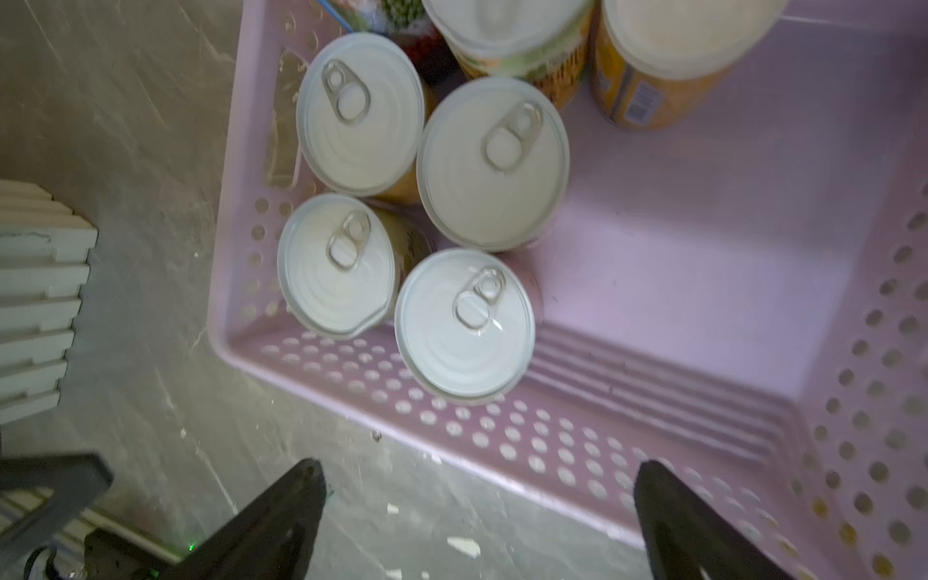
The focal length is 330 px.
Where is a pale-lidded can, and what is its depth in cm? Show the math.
Location: (349, 252)
Edge pixels: (304, 325), (376, 208)
Size in pixels = sqrt((376 - 304)^2 + (325 - 208)^2) = 137 px
Actual size ≈ 7.8 cm
Depth = focal length * actual size / size in pixels = 330 * 7.8 / 137 = 18.8 cm
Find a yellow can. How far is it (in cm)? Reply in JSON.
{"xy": [668, 47], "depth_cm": 12.6}
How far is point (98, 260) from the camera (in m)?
0.31
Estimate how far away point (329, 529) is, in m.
0.28
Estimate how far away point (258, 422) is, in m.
0.29
